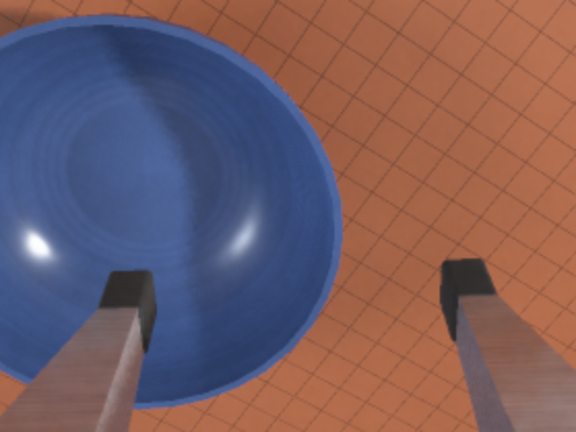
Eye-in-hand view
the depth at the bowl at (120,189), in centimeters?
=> around 35.5 cm
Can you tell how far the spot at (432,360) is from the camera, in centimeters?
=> around 39.9 cm
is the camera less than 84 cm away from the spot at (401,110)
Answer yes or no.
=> yes
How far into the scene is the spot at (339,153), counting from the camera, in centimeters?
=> around 35.2 cm
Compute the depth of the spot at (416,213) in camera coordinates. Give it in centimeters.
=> around 36.5 cm
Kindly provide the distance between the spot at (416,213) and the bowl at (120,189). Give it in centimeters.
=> around 12.4 cm
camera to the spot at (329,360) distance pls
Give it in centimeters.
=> around 39.9 cm
